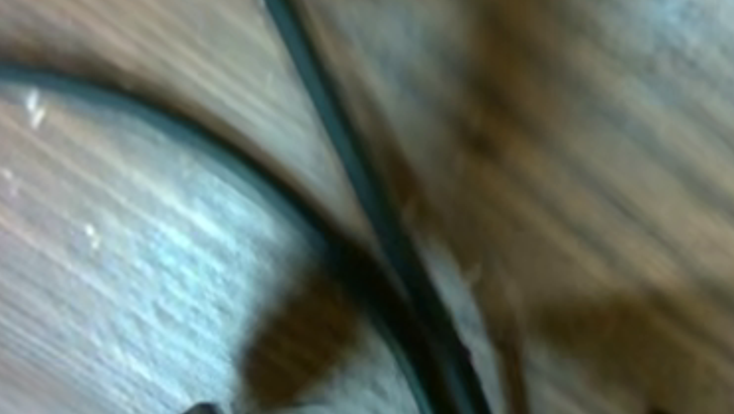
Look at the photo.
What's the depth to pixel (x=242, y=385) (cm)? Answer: Pixel (x=242, y=385) sits about 10.5 centimeters away.
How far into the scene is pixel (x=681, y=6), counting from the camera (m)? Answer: About 0.072 meters.
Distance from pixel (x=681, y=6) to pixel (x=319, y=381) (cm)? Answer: roughly 7.4 centimeters
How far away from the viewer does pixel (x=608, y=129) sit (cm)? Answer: About 7.9 centimeters.
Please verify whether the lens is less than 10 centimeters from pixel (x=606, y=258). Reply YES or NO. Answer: YES
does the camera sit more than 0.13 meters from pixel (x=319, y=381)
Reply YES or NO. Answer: NO
